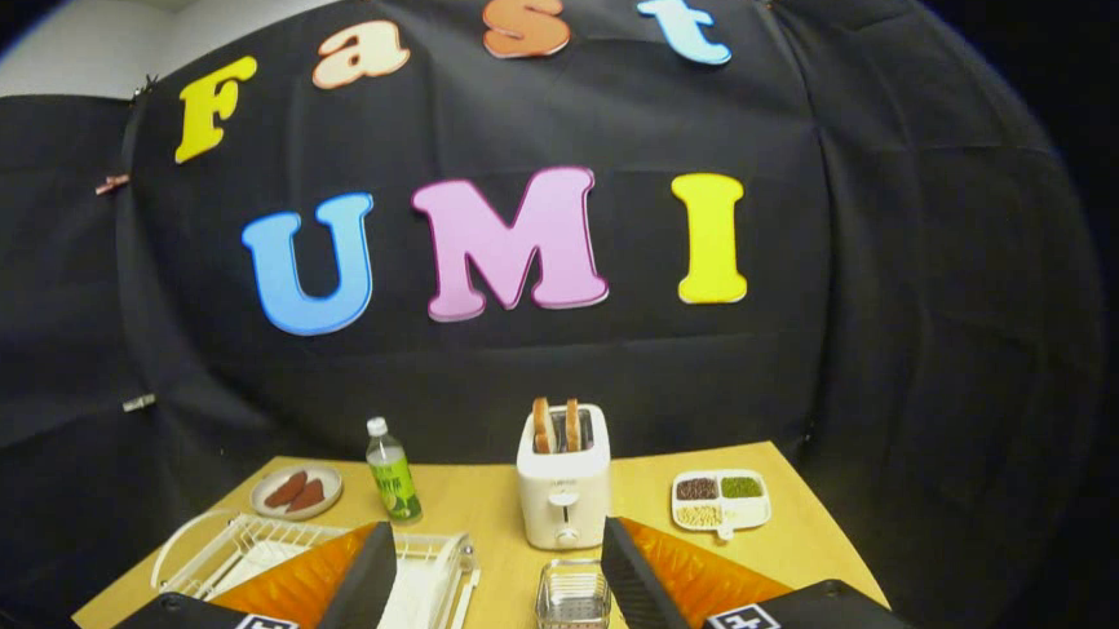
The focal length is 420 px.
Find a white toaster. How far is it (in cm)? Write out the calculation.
Position in the image: (567, 475)
Endpoints: (520, 478), (609, 475)
Size in the image = √((609 − 520)² + (478 − 475)²) = 89 px
Actual size ≈ 11.1 cm
Depth = focal length × actual size / size in the image = 420 × 11.1 / 89 = 52.4 cm
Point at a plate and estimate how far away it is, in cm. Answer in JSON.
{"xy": [319, 473], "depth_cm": 78.1}
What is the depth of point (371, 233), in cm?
77.6
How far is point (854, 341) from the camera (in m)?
0.699
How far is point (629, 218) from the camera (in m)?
0.745
